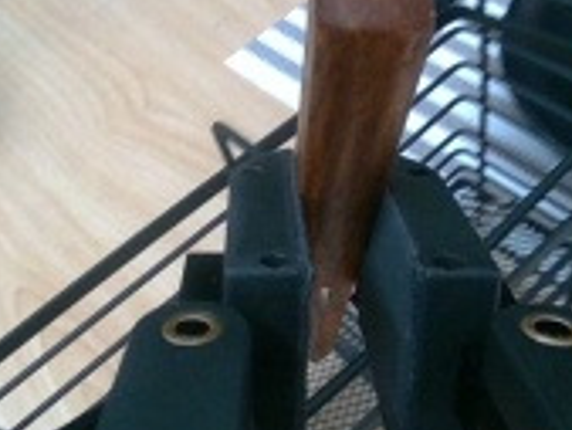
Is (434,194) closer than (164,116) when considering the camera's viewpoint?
Yes

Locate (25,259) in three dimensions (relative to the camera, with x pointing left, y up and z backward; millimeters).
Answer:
(134, -22, -373)

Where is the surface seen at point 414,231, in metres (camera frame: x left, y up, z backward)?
(-0.014, -0.002, -0.083)

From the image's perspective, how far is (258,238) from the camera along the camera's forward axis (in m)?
0.083

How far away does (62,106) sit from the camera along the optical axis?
1.438 feet

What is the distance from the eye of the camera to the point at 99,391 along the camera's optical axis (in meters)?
0.318

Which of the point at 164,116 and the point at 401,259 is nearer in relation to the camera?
the point at 401,259

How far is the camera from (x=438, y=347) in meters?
0.079

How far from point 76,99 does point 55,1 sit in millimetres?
113

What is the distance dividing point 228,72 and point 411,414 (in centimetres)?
36.3

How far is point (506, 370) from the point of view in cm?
6.9

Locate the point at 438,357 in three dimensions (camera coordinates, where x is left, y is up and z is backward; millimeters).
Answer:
(-16, -15, -80)

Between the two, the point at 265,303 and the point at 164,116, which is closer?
the point at 265,303

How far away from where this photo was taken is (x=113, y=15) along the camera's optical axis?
48.4cm

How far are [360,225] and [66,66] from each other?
1.332ft

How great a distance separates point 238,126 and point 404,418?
0.326 meters

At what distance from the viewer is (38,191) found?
39.9 cm

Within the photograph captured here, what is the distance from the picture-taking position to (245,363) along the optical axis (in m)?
0.066

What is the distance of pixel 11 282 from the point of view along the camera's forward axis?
0.365 metres

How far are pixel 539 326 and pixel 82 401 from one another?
0.902 feet
